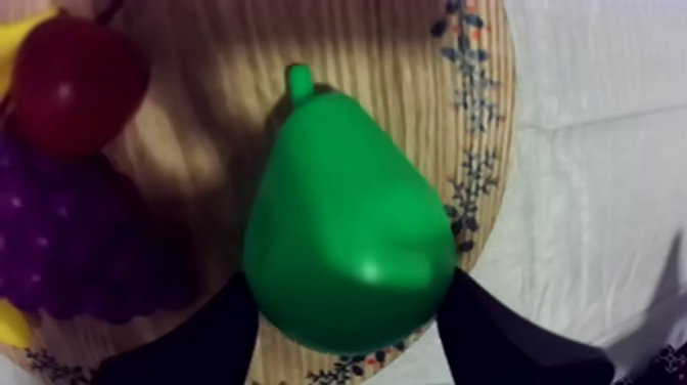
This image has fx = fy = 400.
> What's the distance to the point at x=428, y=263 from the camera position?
11.7 cm, roughly.
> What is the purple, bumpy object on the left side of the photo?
It is a bunch of toy grapes.
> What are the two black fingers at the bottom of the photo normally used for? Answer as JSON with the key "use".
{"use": "gripping objects"}
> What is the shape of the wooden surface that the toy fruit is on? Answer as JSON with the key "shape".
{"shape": "round"}
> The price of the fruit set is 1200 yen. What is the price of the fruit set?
1200 yen
